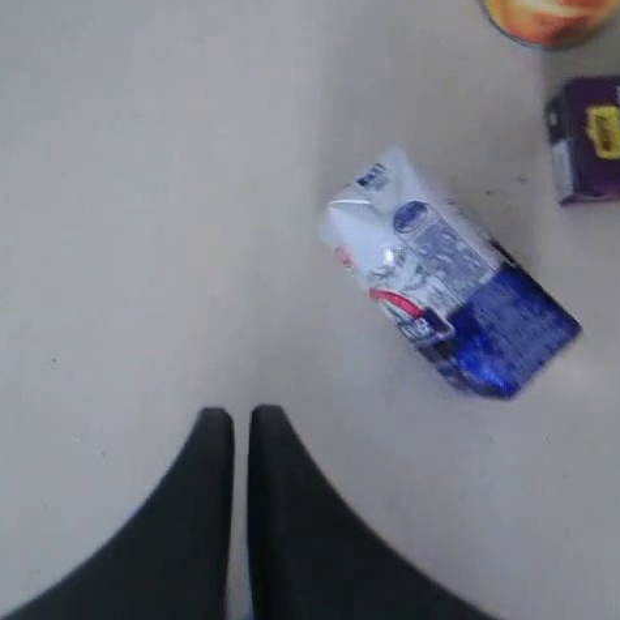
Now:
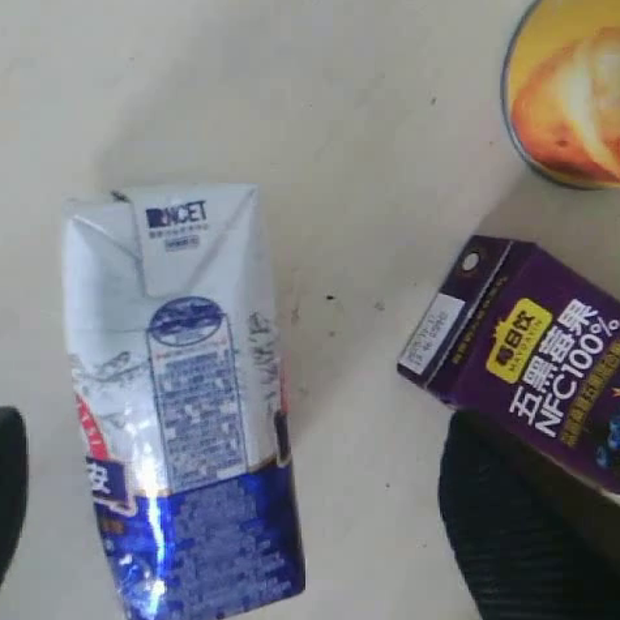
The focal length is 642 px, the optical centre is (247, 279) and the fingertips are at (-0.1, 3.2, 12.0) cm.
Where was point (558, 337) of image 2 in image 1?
out of view
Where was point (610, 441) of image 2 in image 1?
out of view
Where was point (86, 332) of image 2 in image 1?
[368, 252]
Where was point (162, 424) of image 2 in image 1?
[434, 271]
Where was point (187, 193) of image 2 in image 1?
[370, 162]
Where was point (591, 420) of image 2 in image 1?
out of view
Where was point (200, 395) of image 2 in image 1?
[441, 247]
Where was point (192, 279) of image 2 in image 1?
[398, 196]
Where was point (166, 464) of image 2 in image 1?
[450, 290]
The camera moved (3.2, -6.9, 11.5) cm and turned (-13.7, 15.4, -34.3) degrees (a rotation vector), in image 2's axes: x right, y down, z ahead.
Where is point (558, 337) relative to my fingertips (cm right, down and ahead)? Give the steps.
Same point in image 1: out of view, so can't triangulate
Depth ≈ 18.5 cm
Right of the camera = (x − centre x) × depth ÷ focal length = (558 − 247) × 18.5 ÷ 642 = 9.0 cm
Down from the camera = (y − centre y) × depth ÷ focal length = (337 − 279) × 18.5 ÷ 642 = 1.7 cm
Offset = (right, down, depth) − fingertips = (9.0, 1.7, 18.5) − (-0.1, 3.2, 12.0) = (9.1, -1.5, 6.5) cm
If I closed now, would that point be between the fingertips? no
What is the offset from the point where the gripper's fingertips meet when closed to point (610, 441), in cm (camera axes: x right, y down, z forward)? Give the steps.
Same point in image 1: out of view, so can't triangulate
Depth ≈ 19.3 cm
Right of the camera = (x − centre x) × depth ÷ focal length = (610 − 247) × 19.3 ÷ 642 = 10.9 cm
Down from the camera = (y − centre y) × depth ÷ focal length = (441 − 279) × 19.3 ÷ 642 = 4.9 cm
Offset = (right, down, depth) − fingertips = (10.9, 4.9, 19.3) − (-0.1, 3.2, 12.0) = (11.0, 1.7, 7.3) cm
If I closed now, would that point be between the fingertips? no
